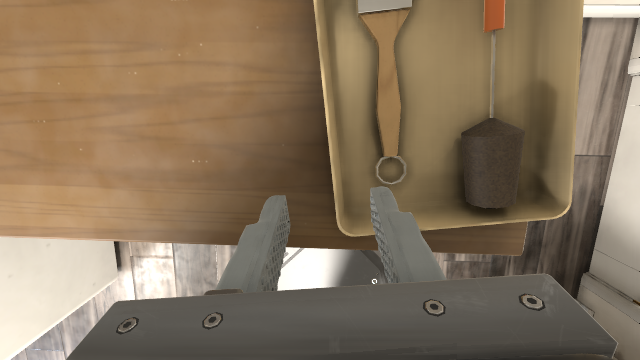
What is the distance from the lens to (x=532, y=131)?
0.275 meters

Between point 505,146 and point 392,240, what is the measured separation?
0.583 ft

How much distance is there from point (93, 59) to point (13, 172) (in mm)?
152

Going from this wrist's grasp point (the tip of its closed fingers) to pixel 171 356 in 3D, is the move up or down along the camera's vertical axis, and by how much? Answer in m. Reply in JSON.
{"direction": "down", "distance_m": 0.021}

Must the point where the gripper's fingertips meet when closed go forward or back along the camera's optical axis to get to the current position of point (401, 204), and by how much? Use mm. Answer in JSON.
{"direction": "forward", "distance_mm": 132}

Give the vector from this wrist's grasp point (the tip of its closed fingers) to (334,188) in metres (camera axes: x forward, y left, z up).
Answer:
(0.094, -0.008, 0.008)

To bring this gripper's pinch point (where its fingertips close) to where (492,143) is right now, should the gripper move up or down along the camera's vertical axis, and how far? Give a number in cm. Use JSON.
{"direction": "up", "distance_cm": 4.4}

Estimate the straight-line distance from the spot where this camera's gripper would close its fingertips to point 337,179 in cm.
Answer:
10.4

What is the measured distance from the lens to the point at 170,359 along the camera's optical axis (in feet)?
0.199

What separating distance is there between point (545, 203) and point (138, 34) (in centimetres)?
40.6

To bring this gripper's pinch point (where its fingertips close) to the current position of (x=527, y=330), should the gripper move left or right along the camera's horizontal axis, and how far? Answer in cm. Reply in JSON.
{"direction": "right", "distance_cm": 3.6}

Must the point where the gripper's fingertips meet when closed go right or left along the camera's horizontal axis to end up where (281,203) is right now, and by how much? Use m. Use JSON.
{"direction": "left", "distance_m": 0.025}

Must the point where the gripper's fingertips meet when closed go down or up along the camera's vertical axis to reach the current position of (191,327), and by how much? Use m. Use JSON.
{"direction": "down", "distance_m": 0.019}

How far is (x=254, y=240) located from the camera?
12.1cm

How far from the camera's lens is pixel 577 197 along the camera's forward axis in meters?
1.187

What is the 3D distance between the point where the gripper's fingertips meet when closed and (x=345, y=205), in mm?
133

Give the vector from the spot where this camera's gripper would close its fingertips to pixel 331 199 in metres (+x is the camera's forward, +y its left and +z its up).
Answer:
(0.138, -0.007, -0.005)

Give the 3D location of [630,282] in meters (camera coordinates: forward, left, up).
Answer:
(1.068, -1.118, -0.369)

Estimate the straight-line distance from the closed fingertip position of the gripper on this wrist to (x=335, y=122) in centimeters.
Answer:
13.3

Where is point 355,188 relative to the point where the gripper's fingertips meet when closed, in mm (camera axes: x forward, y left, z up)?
(131, -30, 7)
